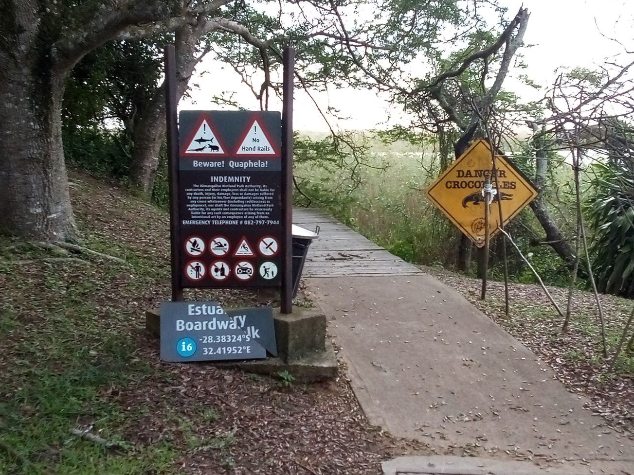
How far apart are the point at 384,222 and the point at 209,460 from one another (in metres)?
10.8

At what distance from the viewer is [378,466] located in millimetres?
3842

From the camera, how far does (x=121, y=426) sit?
3833 mm

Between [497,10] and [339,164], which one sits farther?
[339,164]

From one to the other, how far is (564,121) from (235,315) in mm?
2837

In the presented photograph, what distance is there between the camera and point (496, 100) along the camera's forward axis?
9836 mm

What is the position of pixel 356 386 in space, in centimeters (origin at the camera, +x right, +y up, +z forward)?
(28, -105, 479)

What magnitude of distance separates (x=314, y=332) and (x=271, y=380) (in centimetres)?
48

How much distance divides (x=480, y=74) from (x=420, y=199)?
12.9 ft

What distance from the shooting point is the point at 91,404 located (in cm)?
396

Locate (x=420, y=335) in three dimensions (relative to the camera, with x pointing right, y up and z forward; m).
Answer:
(0.89, -0.85, 5.83)

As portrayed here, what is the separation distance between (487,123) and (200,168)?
3.43m

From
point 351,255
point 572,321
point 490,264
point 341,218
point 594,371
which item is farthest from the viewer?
point 341,218

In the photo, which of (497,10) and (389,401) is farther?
(497,10)

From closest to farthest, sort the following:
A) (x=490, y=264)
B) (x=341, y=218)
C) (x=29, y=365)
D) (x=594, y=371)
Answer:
(x=29, y=365) → (x=594, y=371) → (x=490, y=264) → (x=341, y=218)

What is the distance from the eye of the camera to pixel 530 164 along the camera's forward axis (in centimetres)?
1075

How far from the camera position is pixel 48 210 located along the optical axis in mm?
6306

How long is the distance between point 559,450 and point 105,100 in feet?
30.6

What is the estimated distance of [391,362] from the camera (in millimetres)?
5223

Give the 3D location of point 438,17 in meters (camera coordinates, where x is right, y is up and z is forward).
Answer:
(1.88, 3.40, 10.34)

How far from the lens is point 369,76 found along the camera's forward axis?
10777 mm

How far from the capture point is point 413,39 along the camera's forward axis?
10.4 m

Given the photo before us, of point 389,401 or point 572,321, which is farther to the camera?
point 572,321
